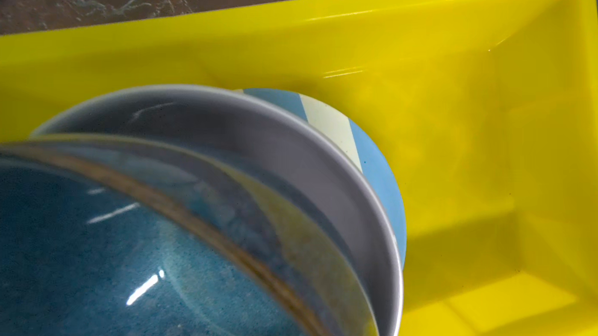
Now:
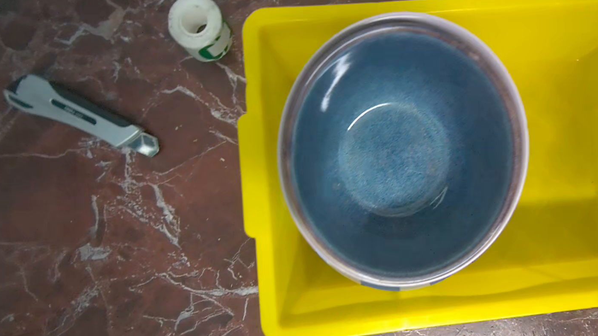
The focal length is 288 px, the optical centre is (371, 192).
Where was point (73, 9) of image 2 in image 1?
out of view
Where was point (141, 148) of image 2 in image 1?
out of view
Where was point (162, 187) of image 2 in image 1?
out of view
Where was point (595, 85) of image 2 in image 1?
[508, 83]
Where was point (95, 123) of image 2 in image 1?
out of view
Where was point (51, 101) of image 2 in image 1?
out of view
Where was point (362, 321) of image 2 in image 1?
out of view
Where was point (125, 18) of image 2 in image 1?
out of view
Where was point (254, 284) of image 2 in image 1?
out of view
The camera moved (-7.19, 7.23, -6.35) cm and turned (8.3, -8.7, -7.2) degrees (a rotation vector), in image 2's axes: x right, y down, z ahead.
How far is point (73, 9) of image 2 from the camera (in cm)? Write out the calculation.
Same point in image 1: out of view, so can't triangulate
Estimated depth ≈ 32.0 cm
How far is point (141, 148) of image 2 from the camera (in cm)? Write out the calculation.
Same point in image 1: out of view, so can't triangulate
Estimated depth ≈ 30.7 cm
